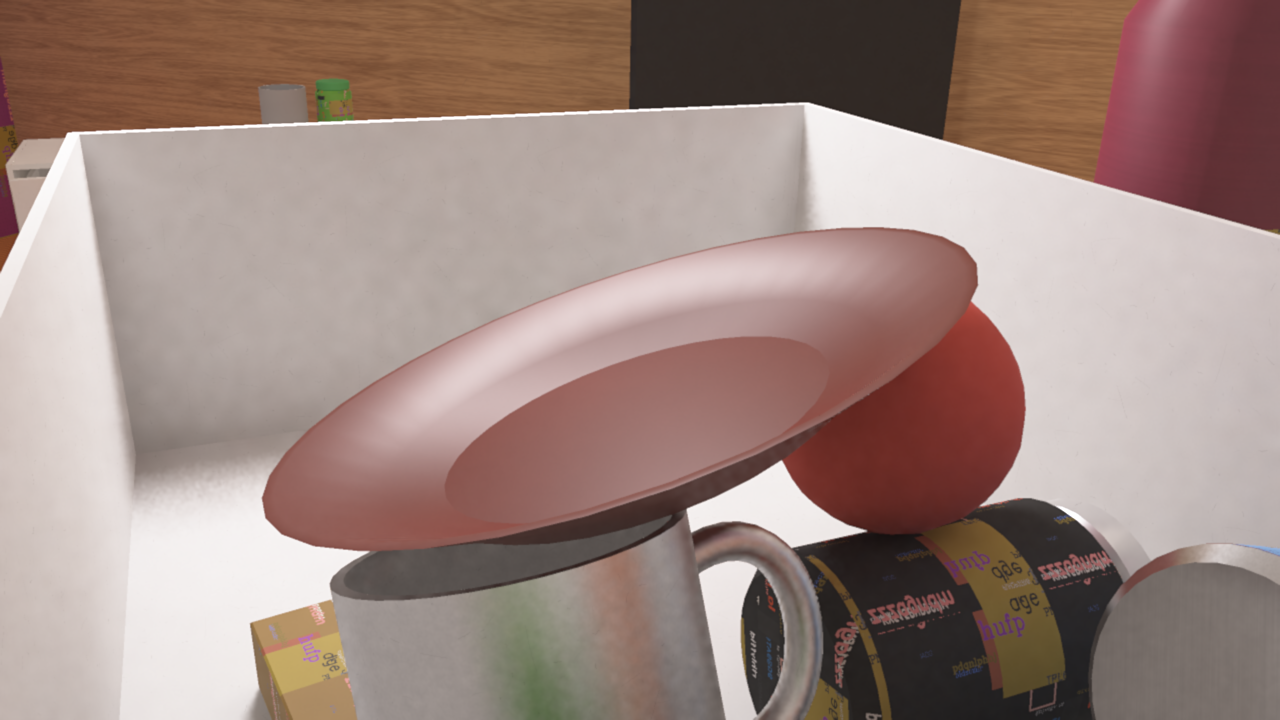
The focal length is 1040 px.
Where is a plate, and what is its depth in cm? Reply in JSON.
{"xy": [622, 394], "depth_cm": 30.7}
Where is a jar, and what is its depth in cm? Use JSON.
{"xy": [954, 616], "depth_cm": 31.1}
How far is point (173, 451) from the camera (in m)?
0.55
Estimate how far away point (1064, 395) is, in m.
0.46
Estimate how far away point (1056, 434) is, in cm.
46.9
